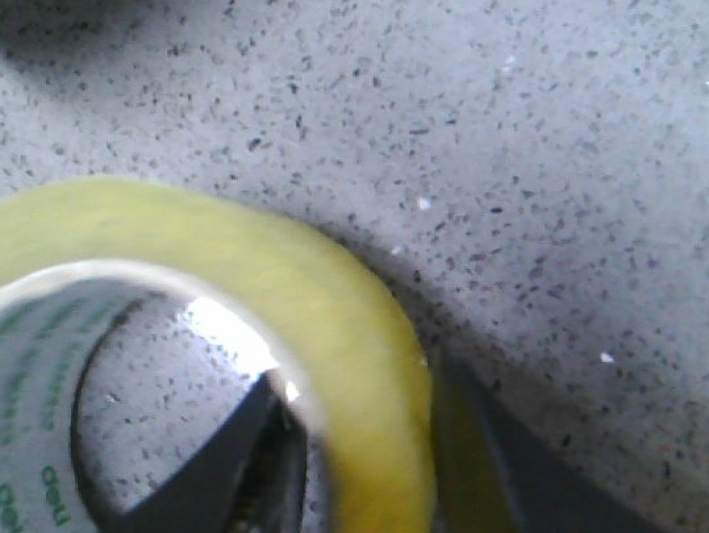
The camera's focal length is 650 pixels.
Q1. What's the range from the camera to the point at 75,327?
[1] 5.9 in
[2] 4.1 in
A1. [1] 5.9 in

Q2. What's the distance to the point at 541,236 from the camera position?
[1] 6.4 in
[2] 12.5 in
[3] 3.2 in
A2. [1] 6.4 in

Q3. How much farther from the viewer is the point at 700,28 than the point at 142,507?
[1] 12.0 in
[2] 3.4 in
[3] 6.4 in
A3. [2] 3.4 in

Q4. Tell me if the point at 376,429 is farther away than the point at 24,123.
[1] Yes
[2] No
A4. [2] No

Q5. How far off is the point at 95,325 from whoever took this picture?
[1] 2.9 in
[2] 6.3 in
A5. [2] 6.3 in

